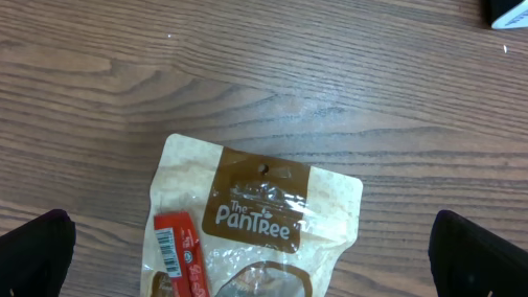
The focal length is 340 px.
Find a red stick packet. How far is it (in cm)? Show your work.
Position in the image: (177, 235)
Edges: (165, 261), (200, 250)
Size in pixels = sqrt((200 - 165)**2 + (261 - 250)**2) = 37 px
True size ~ 2.6 cm
Distance = focal length * true size / size in pixels = 340 * 2.6 / 37 = 23.9 cm
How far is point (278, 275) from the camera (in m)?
0.236
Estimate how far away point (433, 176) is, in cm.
26.9
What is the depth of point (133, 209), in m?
0.261
